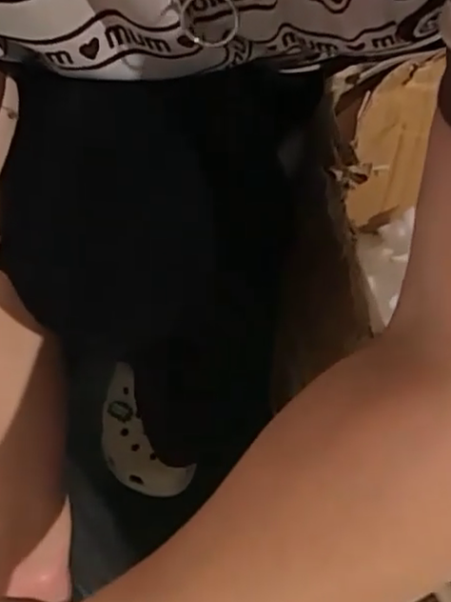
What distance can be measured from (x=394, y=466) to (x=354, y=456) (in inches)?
0.54

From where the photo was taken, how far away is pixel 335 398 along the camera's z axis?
22.4 centimetres

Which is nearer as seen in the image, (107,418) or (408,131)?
(408,131)

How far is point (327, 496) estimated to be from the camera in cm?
21.0

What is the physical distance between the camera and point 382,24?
0.287 m

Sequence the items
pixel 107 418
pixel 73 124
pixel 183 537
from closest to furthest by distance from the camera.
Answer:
1. pixel 183 537
2. pixel 73 124
3. pixel 107 418

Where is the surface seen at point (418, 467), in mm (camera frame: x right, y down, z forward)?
(62, 54, 197)

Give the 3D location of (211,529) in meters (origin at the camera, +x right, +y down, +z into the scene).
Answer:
(-0.006, 0.093, 0.250)

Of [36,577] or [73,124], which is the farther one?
[73,124]

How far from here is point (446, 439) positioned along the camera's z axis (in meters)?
0.193

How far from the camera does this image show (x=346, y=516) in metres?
0.206

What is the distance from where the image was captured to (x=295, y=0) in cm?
28.7

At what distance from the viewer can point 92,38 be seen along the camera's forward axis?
0.278m

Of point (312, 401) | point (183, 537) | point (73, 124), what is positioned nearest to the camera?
point (312, 401)

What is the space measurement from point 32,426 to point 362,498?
28.1cm

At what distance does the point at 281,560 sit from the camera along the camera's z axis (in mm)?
215

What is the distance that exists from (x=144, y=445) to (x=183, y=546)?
37.2 centimetres

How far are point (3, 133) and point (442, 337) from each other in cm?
24.3

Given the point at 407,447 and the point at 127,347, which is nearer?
the point at 407,447

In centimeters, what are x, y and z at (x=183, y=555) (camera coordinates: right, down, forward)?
(-1.8, 10.6, 25.3)

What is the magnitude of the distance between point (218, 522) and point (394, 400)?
0.094m

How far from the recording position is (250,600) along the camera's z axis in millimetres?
220

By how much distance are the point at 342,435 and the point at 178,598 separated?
98 mm
